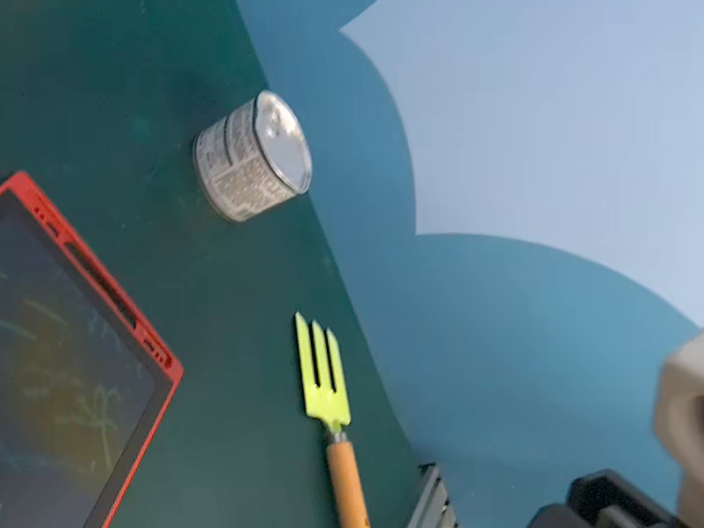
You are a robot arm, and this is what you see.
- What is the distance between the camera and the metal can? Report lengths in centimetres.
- approx. 41.5 cm
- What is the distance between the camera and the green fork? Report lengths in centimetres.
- approx. 51.3 cm
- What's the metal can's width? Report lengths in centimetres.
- approx. 8.6 cm
